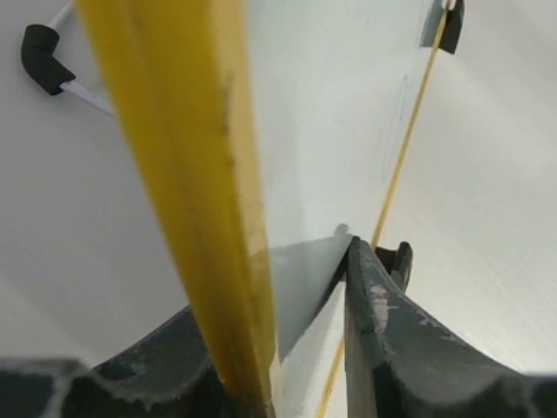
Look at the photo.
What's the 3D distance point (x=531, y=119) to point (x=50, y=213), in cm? Around 30.2 centimeters.
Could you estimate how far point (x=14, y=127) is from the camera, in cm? It's about 20.0 centimeters away.
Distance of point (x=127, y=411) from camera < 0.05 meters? yep
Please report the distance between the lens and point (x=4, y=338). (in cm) It's 18.4 centimeters away.
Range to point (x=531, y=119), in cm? Estimated at 37.4 centimeters.
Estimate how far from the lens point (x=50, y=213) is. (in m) Approximately 0.200 meters.
